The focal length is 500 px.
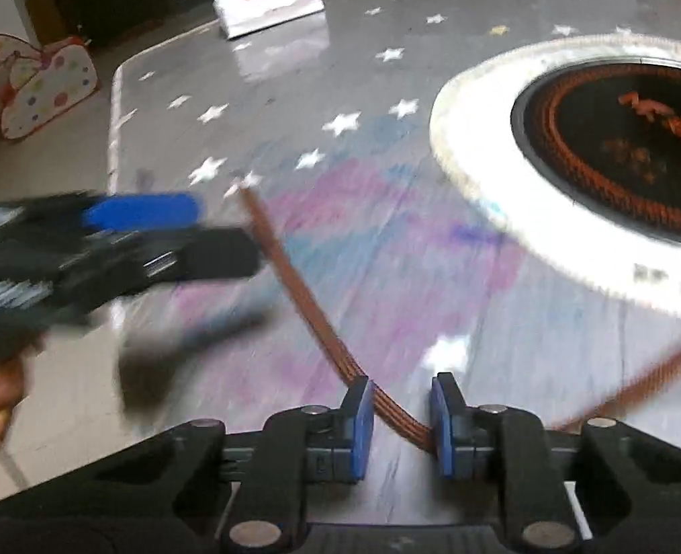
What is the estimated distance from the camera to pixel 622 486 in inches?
2.31

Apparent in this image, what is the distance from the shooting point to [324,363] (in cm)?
19.3

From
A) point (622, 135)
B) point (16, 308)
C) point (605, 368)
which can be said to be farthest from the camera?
point (622, 135)

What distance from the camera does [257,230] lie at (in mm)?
260

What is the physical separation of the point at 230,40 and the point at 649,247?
1.674 ft

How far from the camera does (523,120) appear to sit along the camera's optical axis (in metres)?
0.291

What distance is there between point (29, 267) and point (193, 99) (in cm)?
34.5

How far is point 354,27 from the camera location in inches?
18.42

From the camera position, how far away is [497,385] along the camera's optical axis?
0.552 feet

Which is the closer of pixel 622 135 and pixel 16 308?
pixel 16 308

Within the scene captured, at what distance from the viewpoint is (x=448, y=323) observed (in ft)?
0.632

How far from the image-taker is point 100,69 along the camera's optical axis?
316.2cm

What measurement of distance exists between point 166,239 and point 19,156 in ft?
9.742

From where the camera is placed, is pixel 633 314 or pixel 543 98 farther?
pixel 543 98

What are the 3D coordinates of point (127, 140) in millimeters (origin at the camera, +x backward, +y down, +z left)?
(-396, -116, 188)

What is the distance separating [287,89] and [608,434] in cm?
37.1

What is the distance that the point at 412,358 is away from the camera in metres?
0.186

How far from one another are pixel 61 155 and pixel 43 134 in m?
0.563

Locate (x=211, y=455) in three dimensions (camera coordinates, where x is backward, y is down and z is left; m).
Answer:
(-0.080, 0.030, 0.023)

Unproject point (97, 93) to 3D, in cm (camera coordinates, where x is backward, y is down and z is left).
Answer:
(-274.5, -113.4, 156.7)

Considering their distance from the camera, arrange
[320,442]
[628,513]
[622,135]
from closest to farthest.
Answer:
[628,513] < [320,442] < [622,135]

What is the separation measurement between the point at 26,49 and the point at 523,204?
3.672 meters

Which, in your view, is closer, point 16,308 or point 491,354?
point 16,308
